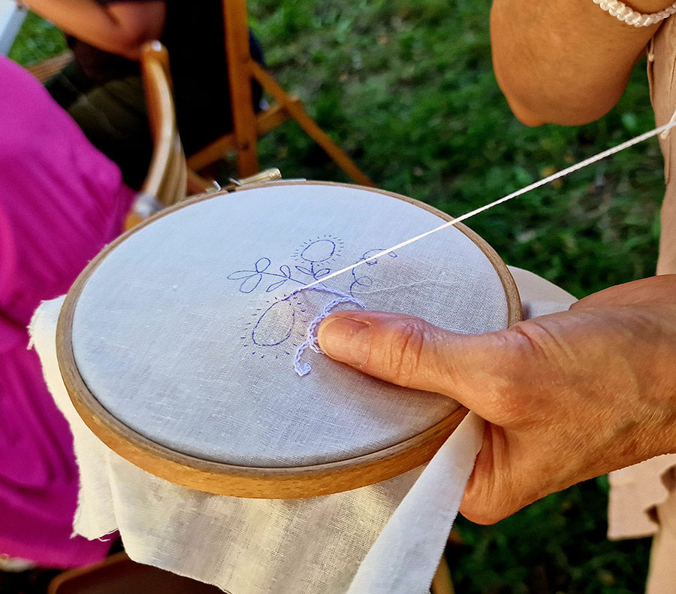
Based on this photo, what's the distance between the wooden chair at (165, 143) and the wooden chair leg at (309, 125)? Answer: About 654 mm, straight-line.
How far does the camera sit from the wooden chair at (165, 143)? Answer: It's about 776 mm away.
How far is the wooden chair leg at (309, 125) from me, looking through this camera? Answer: Close to 1408 mm.
